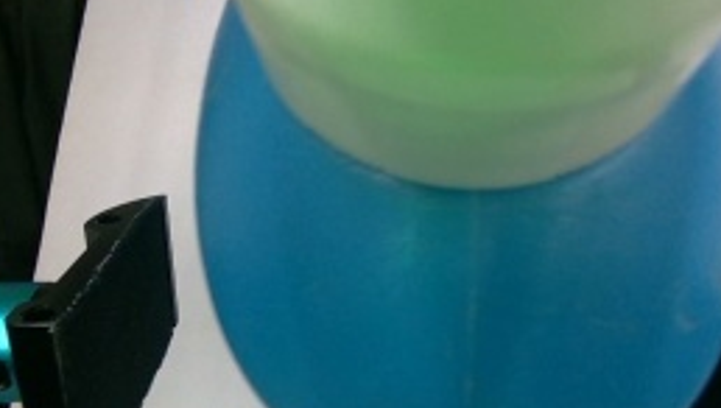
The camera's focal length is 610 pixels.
Prompt: how far away is pixel 1,278 from the camera in this shot
Response: About 9.7 inches

Prompt: how far away is pixel 60,191 from the camera in this shot
Response: About 9.4 inches

Prompt: how far away is pixel 141,51 from the camera in this shot
Response: About 10.4 inches

Prompt: how far away is pixel 88,88 from the camera in this shot
Response: About 10.2 inches

Prompt: how far away is pixel 93,37 from the camera in this shot
Response: About 10.6 inches

Prompt: how far away is pixel 26,26 from the camera in this shot
Response: About 12.5 inches

Prompt: what is distance of pixel 32,401 to the camera
Response: About 2.6 inches

Prompt: I want to know how far pixel 32,401 is from pixel 88,88.
Response: About 8.8 inches

